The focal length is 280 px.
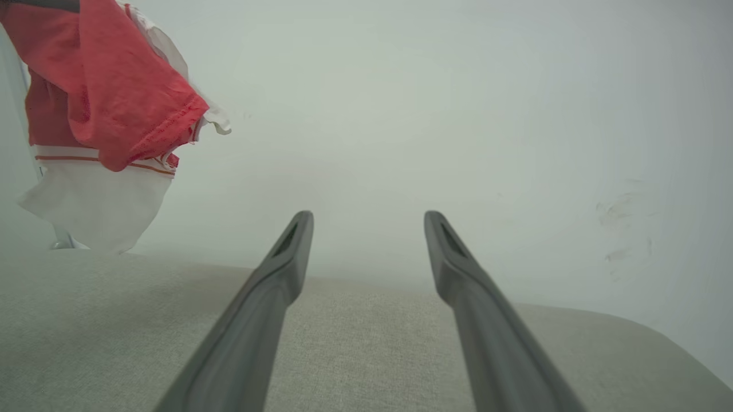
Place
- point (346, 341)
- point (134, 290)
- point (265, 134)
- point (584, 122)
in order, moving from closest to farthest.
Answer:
point (346, 341)
point (134, 290)
point (584, 122)
point (265, 134)

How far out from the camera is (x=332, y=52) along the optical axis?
1.713 ft

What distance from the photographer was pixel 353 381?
25.9 centimetres

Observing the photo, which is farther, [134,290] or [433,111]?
[433,111]

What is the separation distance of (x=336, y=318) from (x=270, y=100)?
1.464ft

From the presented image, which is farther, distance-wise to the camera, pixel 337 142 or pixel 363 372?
pixel 337 142

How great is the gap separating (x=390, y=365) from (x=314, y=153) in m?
0.422

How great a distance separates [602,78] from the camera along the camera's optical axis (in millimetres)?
449

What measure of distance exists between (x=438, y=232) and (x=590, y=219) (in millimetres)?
574

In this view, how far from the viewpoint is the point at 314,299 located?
387 mm

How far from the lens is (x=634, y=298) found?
529 millimetres

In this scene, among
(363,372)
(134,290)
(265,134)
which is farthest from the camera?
(265,134)

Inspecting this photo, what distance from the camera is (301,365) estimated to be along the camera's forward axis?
274 mm

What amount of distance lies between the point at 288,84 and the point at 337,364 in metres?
0.500

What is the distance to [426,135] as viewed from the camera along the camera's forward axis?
52.7 centimetres

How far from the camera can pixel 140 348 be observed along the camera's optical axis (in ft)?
0.926

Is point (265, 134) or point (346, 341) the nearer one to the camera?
point (346, 341)

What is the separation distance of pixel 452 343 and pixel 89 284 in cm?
52.1

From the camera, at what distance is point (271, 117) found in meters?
0.576

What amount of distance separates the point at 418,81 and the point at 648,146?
41.4 cm

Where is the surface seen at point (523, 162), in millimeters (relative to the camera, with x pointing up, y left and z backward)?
(72, -289, -506)

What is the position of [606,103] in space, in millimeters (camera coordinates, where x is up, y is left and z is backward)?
(168, -407, -457)

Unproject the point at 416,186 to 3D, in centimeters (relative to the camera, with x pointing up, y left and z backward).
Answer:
(3.1, -10.1, -55.5)
